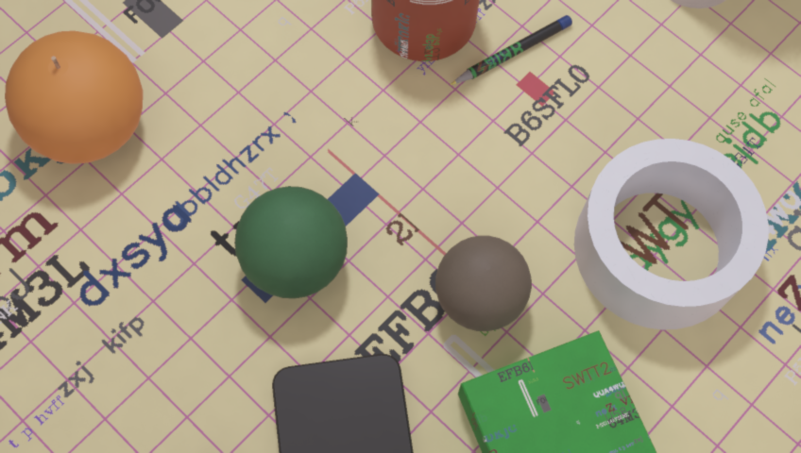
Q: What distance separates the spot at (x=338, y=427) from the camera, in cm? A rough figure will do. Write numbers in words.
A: Sixty-three centimetres.
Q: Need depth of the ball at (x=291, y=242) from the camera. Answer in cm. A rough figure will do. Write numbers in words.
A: Sixty-one centimetres.
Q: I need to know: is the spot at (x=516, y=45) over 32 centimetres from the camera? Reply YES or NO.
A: YES.
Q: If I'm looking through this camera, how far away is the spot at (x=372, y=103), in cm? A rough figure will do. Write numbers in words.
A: Seventy-one centimetres.
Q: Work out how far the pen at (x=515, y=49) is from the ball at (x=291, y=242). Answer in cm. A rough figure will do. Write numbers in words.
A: Twenty-two centimetres.
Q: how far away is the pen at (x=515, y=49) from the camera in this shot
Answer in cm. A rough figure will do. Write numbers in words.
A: Seventy-two centimetres.
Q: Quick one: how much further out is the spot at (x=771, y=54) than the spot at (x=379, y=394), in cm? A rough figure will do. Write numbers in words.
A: Ten centimetres.
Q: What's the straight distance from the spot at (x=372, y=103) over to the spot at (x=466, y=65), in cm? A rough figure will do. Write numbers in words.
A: Seven centimetres.
